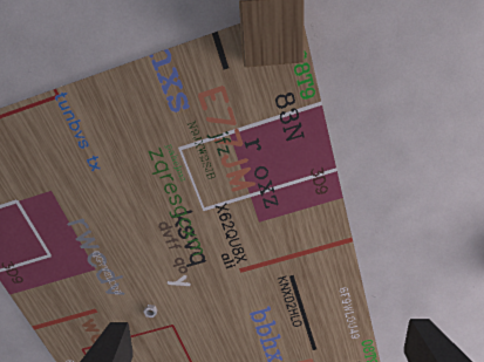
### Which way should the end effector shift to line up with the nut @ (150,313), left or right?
Left

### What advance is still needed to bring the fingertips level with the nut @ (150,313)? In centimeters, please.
Around 18.1 cm

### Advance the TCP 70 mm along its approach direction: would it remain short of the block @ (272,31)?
Yep

